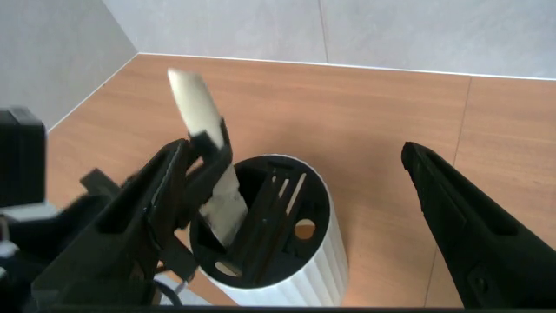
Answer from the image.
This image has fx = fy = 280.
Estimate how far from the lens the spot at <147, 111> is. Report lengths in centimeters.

~82.6 cm

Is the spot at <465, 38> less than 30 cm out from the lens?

No

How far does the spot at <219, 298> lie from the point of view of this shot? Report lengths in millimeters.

~420 mm

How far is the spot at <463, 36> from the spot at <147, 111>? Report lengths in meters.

~0.786 m

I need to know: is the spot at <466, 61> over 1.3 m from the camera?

No

